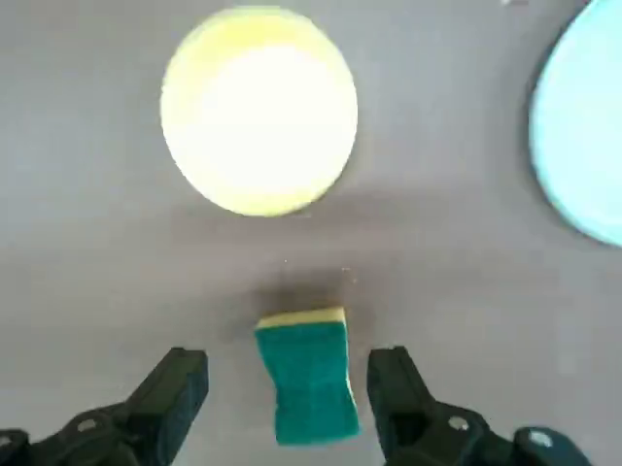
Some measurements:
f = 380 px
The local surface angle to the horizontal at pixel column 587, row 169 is 15 deg.
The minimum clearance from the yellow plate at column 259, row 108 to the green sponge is 0.08 meters.
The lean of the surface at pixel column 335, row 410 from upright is 85 deg.
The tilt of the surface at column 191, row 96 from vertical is 63 deg.
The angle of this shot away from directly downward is 13 deg.
